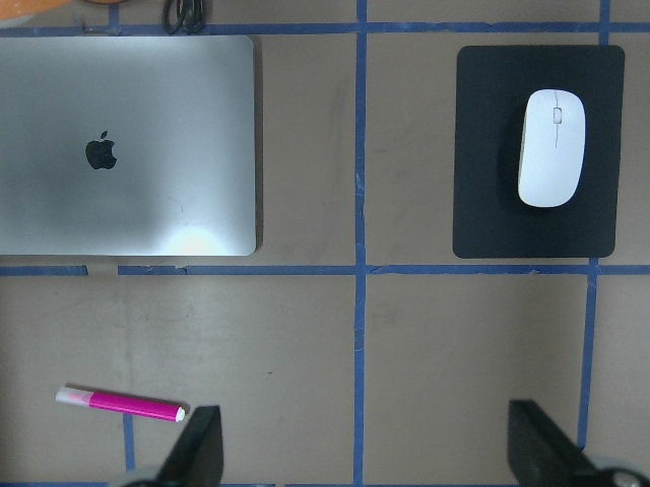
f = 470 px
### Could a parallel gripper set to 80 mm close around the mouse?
yes

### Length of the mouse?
111 mm

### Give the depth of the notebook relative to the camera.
461 mm

